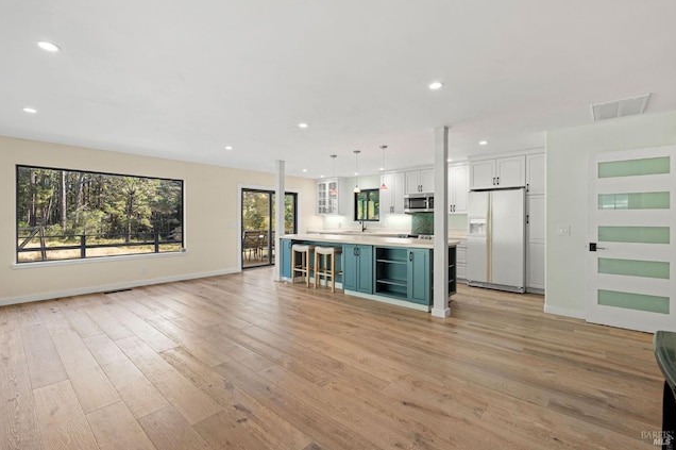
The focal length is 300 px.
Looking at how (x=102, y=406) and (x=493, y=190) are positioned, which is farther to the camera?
(x=493, y=190)

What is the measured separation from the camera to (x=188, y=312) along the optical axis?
4.26 m

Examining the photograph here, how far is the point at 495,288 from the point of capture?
5644 millimetres

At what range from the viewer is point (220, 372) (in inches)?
101

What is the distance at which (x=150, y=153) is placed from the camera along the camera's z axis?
5.85 meters

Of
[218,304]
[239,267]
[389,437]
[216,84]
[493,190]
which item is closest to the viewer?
[389,437]

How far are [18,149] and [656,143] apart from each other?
344 inches

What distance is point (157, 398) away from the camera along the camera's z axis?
220 centimetres

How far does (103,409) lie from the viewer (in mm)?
2084

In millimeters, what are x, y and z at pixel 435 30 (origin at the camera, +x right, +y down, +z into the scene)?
(641, -1285, 1993)

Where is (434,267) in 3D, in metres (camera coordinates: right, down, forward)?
(1.34, 0.59, 4.22)

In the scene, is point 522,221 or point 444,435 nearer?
point 444,435

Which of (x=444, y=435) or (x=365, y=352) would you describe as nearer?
(x=444, y=435)

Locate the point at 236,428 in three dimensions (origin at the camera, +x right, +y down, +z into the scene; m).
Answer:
(-0.63, 1.27, 1.89)

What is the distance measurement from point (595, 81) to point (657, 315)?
2774 mm

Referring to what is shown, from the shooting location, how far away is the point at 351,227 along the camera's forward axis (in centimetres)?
878

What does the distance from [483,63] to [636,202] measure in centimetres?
284

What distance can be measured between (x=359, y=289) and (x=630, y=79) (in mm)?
4027

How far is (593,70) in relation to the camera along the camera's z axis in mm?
2506

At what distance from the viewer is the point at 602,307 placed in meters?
3.76

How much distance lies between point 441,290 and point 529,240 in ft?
8.15

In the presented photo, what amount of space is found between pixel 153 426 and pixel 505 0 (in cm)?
331

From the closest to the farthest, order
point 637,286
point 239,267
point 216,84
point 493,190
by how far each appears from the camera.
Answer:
point 216,84
point 637,286
point 493,190
point 239,267
